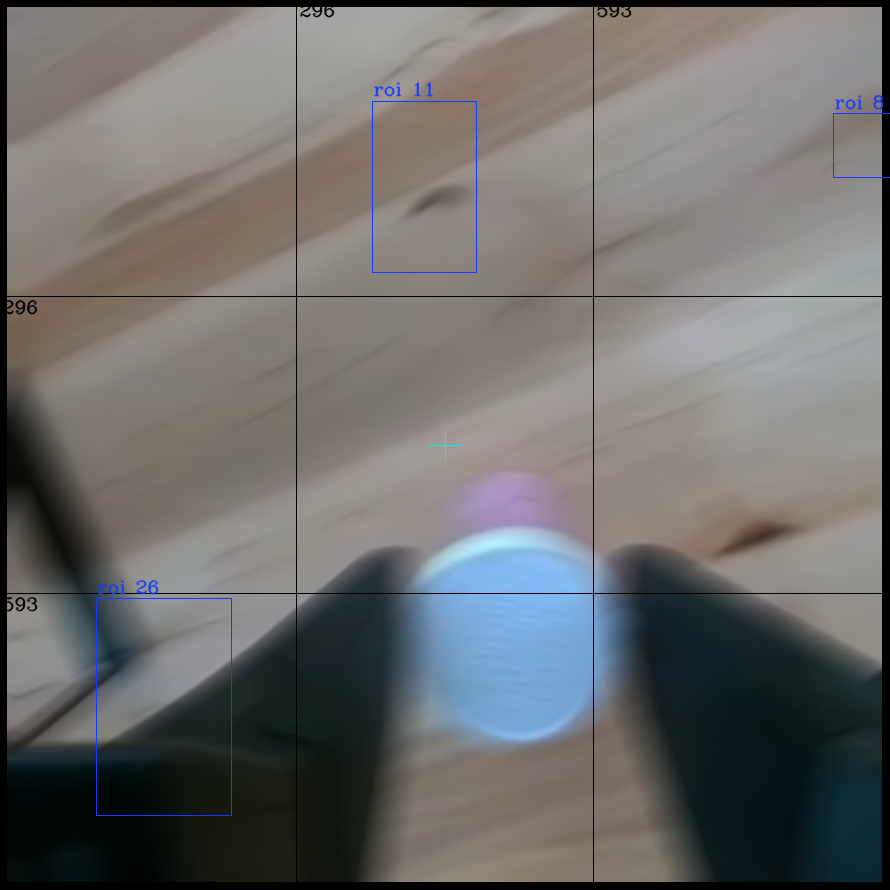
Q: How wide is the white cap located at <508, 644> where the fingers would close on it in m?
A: 0.026 meters
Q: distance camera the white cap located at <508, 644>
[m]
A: 0.099 meters
